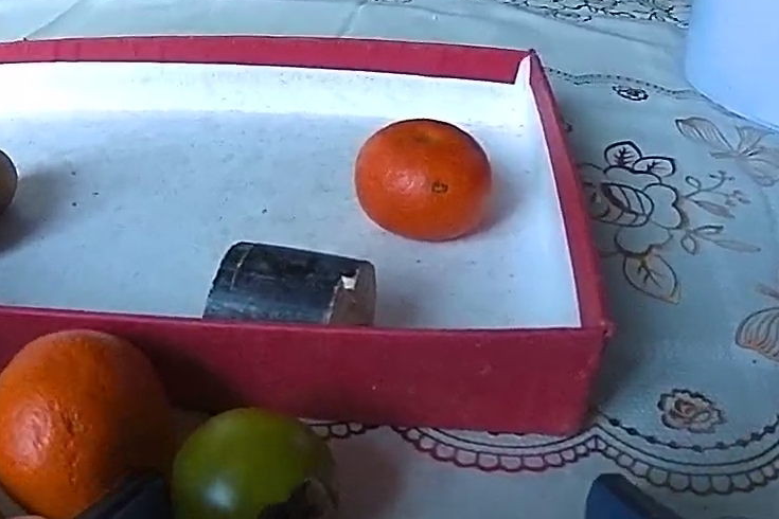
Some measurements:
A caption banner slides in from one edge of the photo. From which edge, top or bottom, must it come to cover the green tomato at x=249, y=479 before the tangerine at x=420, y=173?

bottom

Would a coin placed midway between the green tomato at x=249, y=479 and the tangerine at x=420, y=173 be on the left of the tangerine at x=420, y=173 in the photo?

yes

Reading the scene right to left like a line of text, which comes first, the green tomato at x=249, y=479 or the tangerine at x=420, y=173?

the tangerine

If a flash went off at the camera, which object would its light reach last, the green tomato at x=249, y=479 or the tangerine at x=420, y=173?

the tangerine

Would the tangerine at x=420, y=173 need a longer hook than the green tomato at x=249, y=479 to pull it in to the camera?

yes

